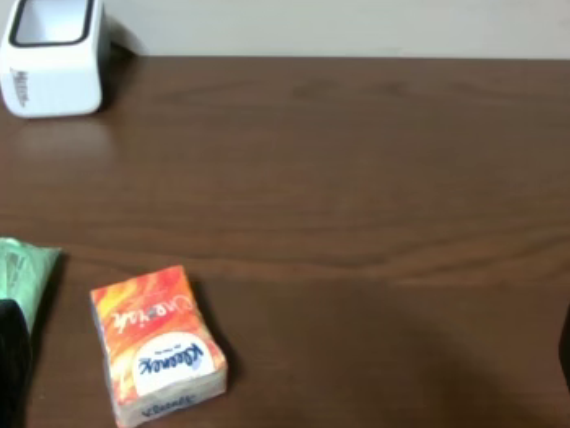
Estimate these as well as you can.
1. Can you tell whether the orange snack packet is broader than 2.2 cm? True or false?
true
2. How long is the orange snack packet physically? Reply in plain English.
About 6.9 cm, I think.
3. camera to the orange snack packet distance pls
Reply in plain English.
The orange snack packet sits about 24.2 cm away.
